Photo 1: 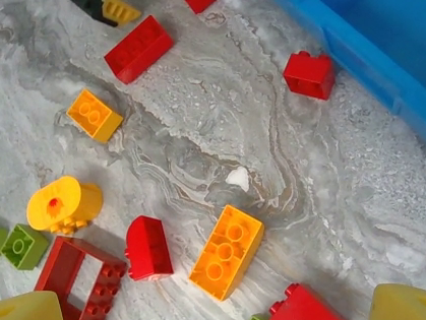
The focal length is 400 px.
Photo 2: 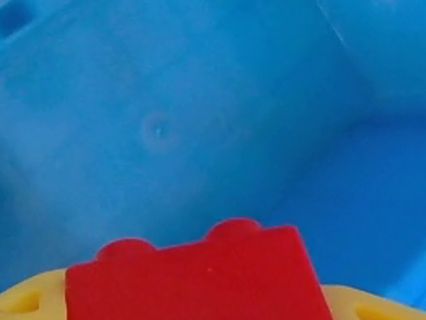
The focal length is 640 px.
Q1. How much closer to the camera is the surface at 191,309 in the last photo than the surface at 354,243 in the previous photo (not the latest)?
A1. 203 mm

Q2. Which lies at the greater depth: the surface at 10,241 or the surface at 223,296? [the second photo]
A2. the surface at 10,241

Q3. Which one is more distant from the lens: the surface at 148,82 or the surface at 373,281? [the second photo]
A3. the surface at 148,82

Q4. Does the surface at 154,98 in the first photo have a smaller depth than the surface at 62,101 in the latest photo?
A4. no

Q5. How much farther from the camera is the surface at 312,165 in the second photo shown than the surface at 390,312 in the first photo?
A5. 241 mm

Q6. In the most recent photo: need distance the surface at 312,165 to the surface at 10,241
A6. 150 mm

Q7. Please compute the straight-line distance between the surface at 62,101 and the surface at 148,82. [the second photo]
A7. 40 mm

